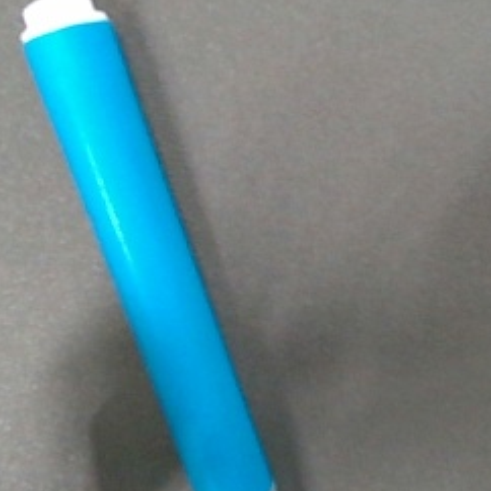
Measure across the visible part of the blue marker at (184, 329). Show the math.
True span: about 1.4 cm
Opposite edges: (138, 346), (213, 320)
Span in pixels = sqrt((213 - 138)^2 + (346 - 320)^2) = 79 px
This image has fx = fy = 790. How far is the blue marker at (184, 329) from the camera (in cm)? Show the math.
Distance from the camera = focal length * true span / span in pixels = 790 * 1.4 / 79 = 14.0 cm
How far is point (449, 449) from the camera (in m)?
0.158
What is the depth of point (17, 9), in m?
0.142
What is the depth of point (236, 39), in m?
0.144
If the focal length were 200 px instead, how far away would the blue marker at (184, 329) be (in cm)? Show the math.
Distance from the camera = focal length * true span / span in pixels = 200 * 1.4 / 79 = 3.5 cm
